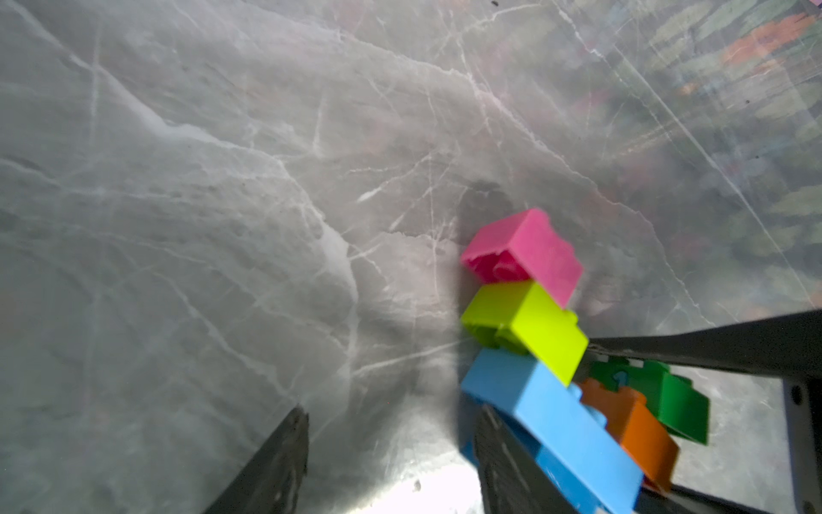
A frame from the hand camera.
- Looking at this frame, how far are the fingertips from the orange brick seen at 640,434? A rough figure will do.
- 3 inches.
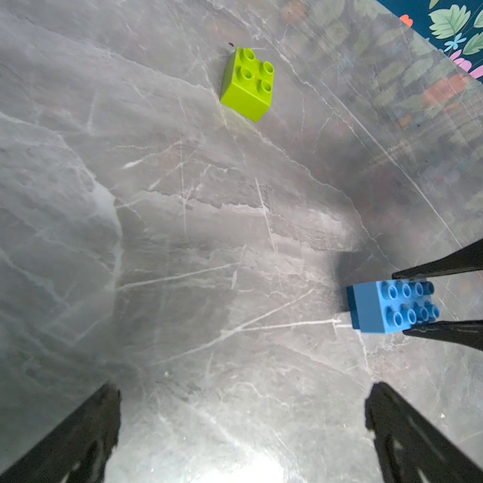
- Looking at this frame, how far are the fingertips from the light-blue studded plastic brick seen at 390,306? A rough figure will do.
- 5 inches.
